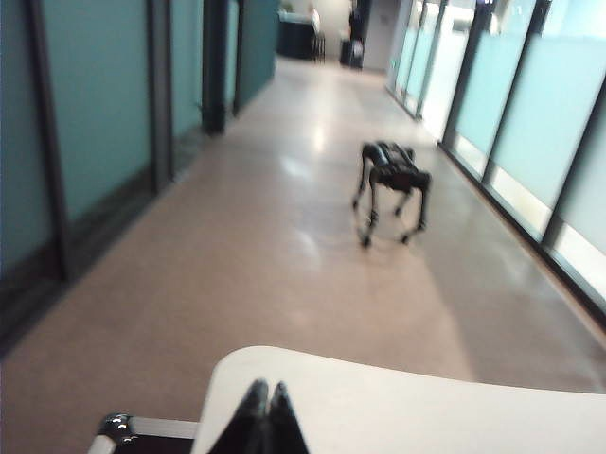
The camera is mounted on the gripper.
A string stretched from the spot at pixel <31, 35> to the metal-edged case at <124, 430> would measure 1.13 m.
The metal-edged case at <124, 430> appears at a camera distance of 0.61 m.
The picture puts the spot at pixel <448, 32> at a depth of 4.31 m.
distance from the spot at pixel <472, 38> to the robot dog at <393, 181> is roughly 2.20 m
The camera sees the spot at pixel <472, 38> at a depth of 3.54 m.
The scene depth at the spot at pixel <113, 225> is 1.93 m.
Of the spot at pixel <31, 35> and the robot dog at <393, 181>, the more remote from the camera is the robot dog at <393, 181>.
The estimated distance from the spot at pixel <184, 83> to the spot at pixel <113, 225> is 1.09 m.
